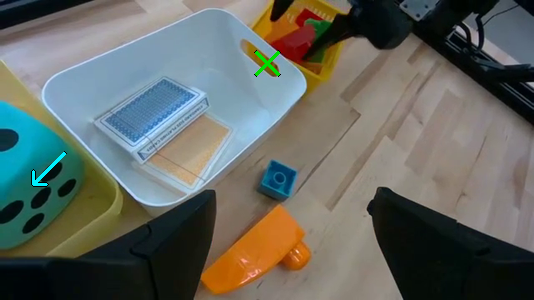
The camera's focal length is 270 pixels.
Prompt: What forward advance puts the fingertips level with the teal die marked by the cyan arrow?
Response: Around 6.5 centimetres.

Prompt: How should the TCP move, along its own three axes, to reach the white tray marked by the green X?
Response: 1.3 centimetres left, 4.6 centimetres up and 23.4 centimetres forward.

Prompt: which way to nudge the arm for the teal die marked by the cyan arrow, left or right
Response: Left.

